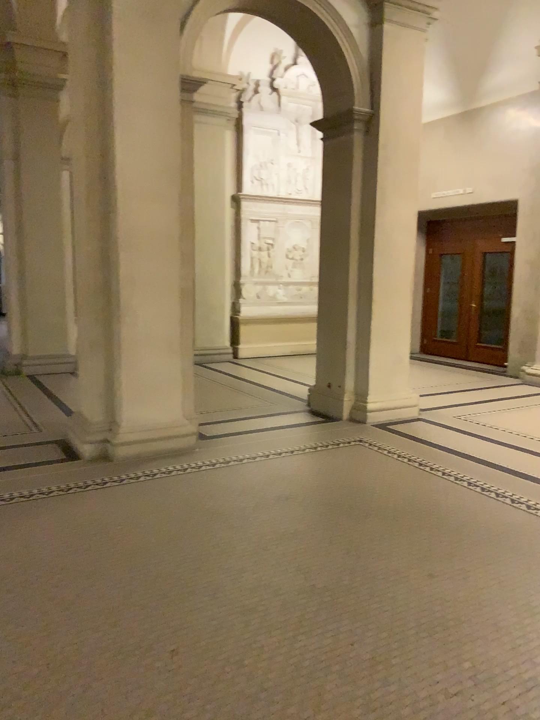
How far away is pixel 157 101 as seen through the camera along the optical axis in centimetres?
477

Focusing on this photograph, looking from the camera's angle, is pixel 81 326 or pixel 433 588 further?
pixel 81 326

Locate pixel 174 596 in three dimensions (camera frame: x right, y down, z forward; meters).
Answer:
(-0.45, 1.15, 2.83)

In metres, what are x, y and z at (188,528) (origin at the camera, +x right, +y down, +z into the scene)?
(-0.48, 1.06, 3.59)

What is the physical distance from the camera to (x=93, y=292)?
4941 mm

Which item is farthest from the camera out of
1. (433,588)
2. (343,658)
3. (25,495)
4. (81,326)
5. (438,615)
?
(81,326)

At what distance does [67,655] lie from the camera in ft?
7.82

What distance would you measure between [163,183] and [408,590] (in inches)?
139

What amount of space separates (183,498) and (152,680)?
186 cm

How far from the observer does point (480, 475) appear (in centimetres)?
454

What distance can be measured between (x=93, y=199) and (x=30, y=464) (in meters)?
2.15

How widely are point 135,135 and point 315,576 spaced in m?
3.55

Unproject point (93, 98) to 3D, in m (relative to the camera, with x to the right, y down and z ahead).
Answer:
(-1.39, -2.00, 4.73)

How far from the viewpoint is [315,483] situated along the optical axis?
4.39m

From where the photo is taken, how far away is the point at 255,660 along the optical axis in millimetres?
2369

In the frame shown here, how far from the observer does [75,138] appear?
4.76m

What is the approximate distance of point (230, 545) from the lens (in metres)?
3.37

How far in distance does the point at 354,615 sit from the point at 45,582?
151cm

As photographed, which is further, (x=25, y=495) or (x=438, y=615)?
(x=25, y=495)

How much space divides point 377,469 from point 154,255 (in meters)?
2.48

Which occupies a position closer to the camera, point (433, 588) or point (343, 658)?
point (343, 658)

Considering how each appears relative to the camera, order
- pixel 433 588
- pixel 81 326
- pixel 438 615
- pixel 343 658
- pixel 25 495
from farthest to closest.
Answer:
pixel 81 326
pixel 25 495
pixel 433 588
pixel 438 615
pixel 343 658

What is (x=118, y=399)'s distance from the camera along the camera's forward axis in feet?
16.3
